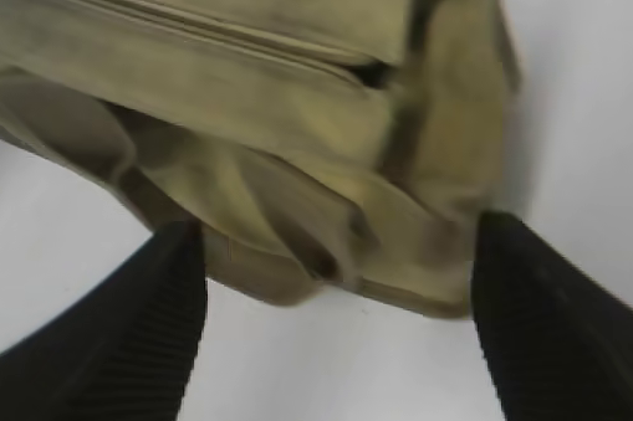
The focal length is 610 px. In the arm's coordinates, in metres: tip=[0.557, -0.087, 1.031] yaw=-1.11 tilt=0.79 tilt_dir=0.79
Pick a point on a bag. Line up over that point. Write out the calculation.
Bag: pixel (220, 75)
Going straight down, the gripper lands at: (466, 306)
Offset right in the image ≈ -0.075 m
Offset up in the image ≈ 0.087 m
Image right, in the arm's axes = (cos(yaw), sin(yaw)) = (cos(-1.11), sin(-1.11)) = (0.445, -0.896)
Image up, in the arm's axes = (-sin(yaw), cos(yaw)) = (0.896, 0.445)
Move = offset right × image right + offset up × image up = -0.075 × (0.445, -0.896) + 0.087 × (0.896, 0.445) = (0.045, 0.106) m
Goal = tip + move = (0.557, -0.087) + (0.045, 0.106) = (0.602, 0.019) m
Distance to move = √(0.045² + 0.106²) = 0.115 m
Lined up already (within 0.02 m)? 0.115 ≥ 0.02, so no
